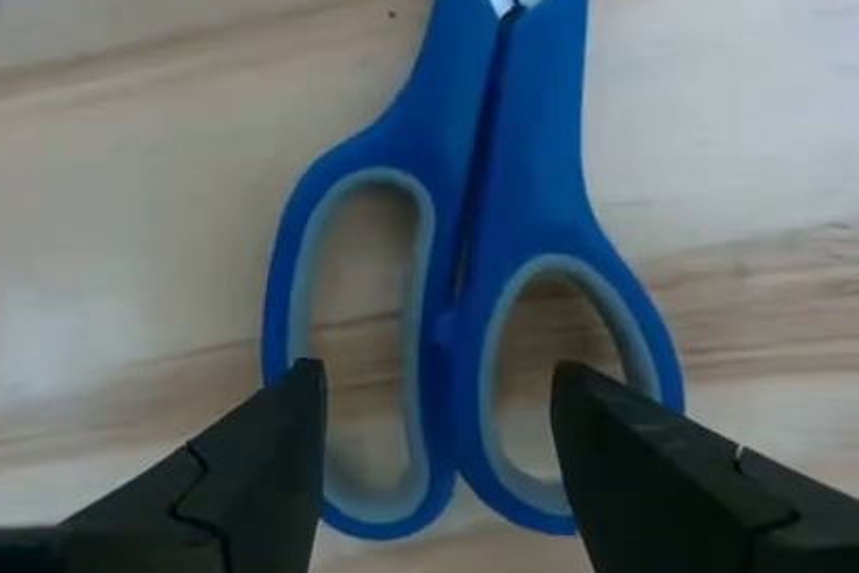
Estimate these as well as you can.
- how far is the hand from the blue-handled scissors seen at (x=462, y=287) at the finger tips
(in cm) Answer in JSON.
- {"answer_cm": 1.7}
